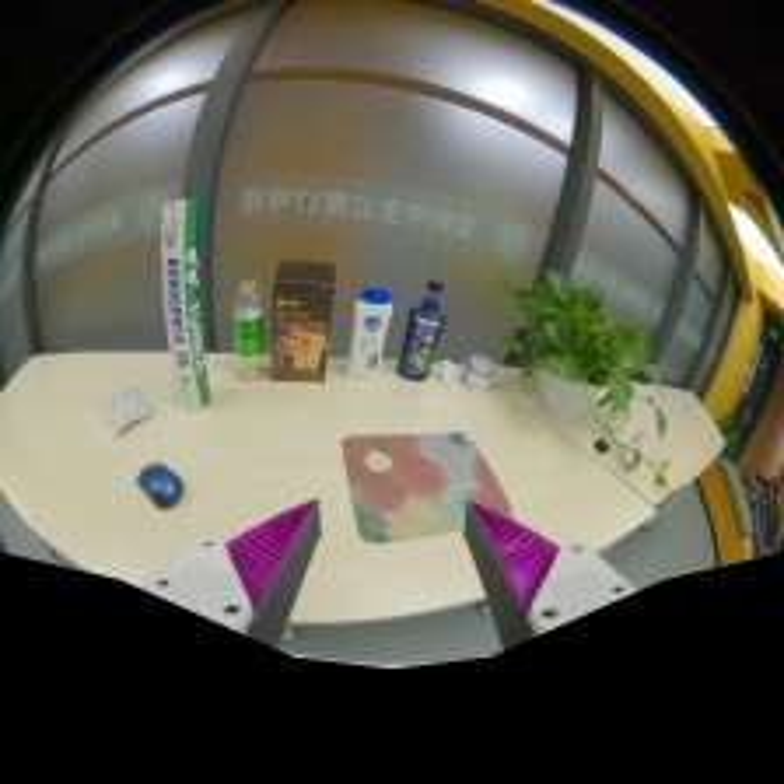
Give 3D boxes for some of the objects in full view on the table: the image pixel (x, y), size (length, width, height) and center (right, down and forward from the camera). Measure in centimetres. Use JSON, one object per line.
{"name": "blue computer mouse", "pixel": [162, 484], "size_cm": [7.9, 5.0, 3.6], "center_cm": [-33.7, 13.9, 33.2]}

